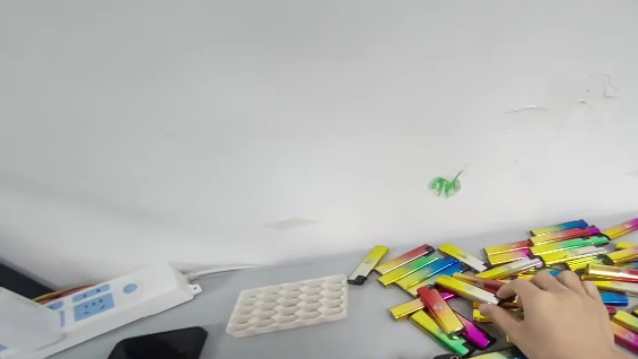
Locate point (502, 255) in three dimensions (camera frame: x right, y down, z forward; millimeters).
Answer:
(202, 110, 382)

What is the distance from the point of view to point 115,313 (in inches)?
18.65

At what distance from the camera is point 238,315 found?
16.76 inches

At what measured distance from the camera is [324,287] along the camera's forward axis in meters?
0.42

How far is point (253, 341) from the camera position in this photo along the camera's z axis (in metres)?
0.39

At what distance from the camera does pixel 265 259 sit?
20.24 inches

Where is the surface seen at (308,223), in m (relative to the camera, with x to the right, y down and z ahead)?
(-0.015, 0.070, 0.491)

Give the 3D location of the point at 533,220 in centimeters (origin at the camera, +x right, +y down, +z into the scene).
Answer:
(27.5, 5.9, 43.5)

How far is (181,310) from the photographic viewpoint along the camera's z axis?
47.5 cm

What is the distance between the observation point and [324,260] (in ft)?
1.64

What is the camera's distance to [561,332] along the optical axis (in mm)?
202

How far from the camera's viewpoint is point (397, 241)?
0.48m
